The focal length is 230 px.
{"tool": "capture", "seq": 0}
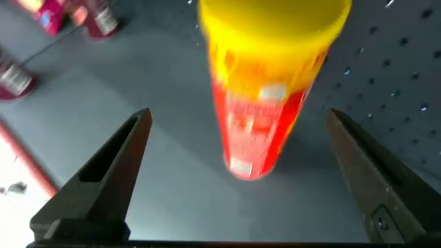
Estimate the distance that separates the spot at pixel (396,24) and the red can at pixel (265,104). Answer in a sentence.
My estimate is 147 mm.

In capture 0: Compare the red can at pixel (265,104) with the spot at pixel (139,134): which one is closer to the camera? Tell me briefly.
Looks like the spot at pixel (139,134).

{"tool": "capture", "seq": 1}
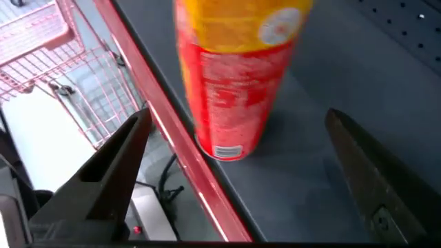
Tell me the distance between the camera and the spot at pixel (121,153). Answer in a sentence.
I'd estimate 88 mm.

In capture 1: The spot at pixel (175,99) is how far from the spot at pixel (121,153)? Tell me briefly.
Roughly 174 mm in a straight line.

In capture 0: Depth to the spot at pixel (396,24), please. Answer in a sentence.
It's 183 mm away.

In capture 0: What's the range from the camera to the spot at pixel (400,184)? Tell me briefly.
About 74 mm from the camera.

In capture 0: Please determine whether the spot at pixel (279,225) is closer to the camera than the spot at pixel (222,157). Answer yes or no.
yes

